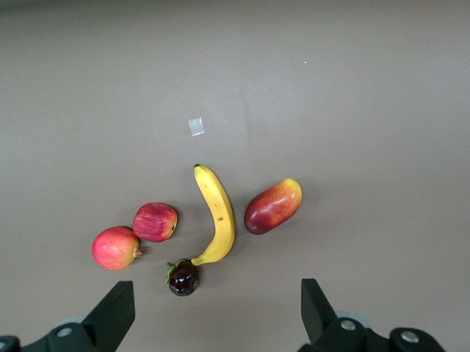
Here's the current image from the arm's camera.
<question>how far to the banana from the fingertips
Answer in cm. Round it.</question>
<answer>35 cm.</answer>
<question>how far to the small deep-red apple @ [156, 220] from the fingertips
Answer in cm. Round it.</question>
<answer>35 cm.</answer>
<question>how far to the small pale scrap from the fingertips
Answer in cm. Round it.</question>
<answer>40 cm.</answer>
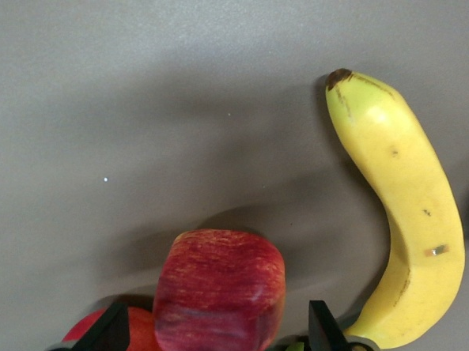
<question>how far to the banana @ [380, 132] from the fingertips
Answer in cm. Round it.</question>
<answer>12 cm.</answer>
